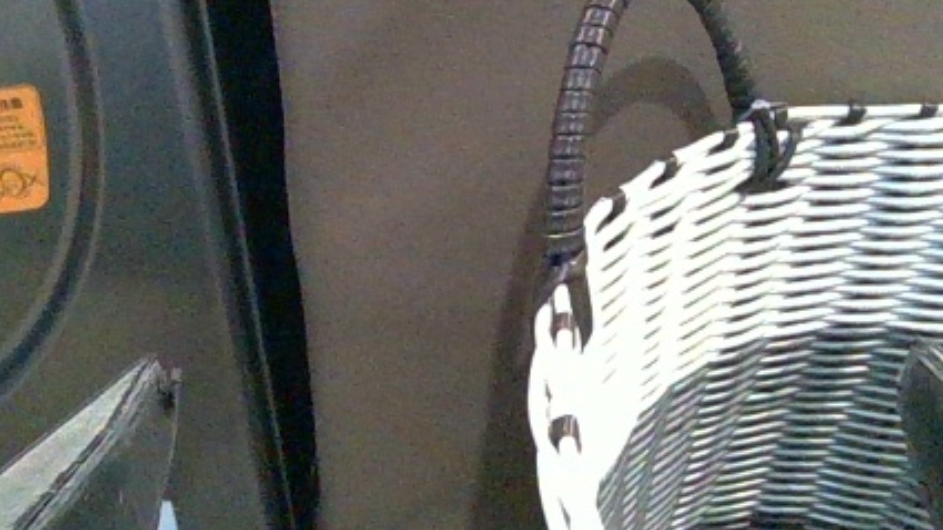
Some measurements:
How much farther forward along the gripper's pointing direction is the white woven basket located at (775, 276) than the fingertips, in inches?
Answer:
approximately 7.4 in
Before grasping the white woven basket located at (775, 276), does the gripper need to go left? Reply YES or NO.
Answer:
NO
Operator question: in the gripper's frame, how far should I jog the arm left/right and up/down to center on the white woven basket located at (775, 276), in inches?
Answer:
4.5 in to the right and 5.0 in down
